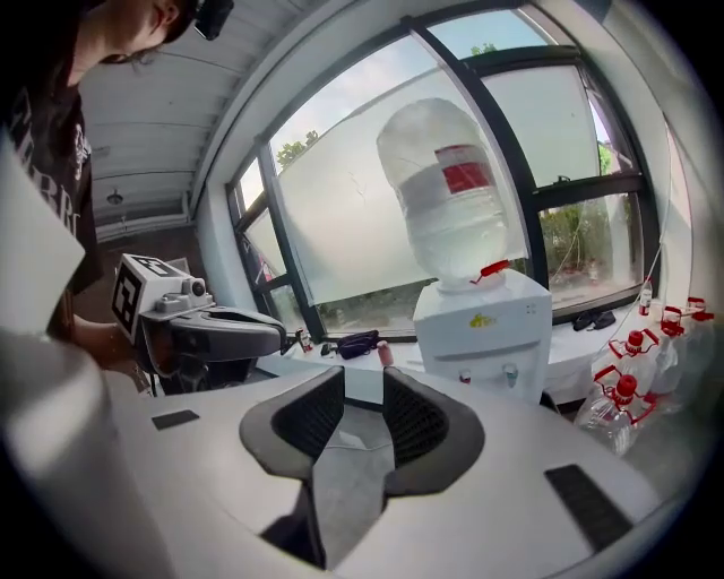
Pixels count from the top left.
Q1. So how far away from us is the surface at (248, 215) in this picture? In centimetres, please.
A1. 167.5 cm

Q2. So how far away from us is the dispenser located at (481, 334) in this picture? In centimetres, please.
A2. 31.6 cm

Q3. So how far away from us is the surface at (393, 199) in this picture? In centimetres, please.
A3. 96.4 cm

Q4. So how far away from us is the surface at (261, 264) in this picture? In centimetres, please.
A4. 186.0 cm

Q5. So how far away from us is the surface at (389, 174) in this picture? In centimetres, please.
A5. 40.2 cm

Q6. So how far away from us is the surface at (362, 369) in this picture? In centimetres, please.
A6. 96.5 cm

